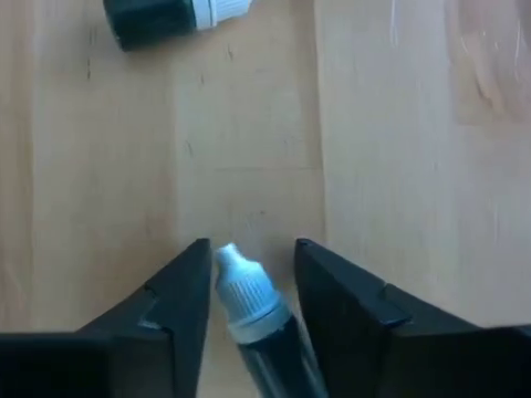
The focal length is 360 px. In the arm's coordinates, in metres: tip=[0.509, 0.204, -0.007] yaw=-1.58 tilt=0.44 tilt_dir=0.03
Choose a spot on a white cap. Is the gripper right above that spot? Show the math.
White cap: pixel (258, 313)
Where the gripper would land: (261, 260)
Gap right in the picture ~ -0.002 m
Gap up in the picture ~ -0.012 m
Picture right, in the arm's axes = (cos(yaw), sin(yaw)) = (cos(-1.58), sin(-1.58)) = (-0.009, -1.000)
Picture up, in the arm's axes = (-sin(yaw), cos(yaw)) = (1.000, -0.009)
Move = gap right * picture right + gap up * picture up = -0.002 * (-0.009, -1.000) + (-0.012) * (1.000, -0.009) = (-0.012, 0.002) m
Target = tip + move = (0.509, 0.204) + (-0.012, 0.002) = (0.497, 0.206) m
Distance to move = sqrt((-0.012)**2 + 0.002**2) = 0.012 m
Lined up (within 0.02 m)? 0.012 < 0.02, so yes
